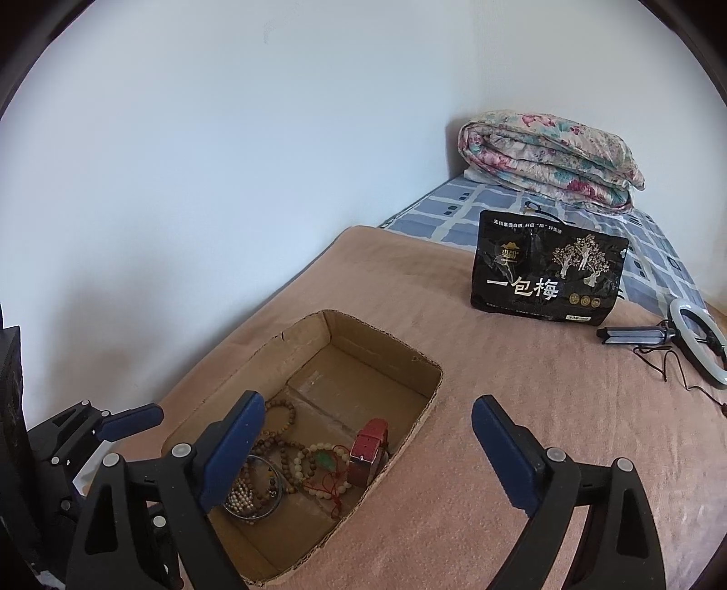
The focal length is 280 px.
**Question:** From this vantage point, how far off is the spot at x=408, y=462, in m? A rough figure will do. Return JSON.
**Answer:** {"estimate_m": 0.24}

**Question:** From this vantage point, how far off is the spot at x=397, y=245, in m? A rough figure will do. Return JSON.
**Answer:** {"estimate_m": 0.54}

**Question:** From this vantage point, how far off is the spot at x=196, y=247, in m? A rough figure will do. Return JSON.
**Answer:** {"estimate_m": 0.33}

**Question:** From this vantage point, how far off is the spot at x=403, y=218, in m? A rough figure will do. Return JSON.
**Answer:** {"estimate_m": 0.70}

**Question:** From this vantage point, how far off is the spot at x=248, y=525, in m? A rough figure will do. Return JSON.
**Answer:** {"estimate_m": 0.19}

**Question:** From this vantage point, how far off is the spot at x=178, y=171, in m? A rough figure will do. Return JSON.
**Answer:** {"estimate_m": 0.26}

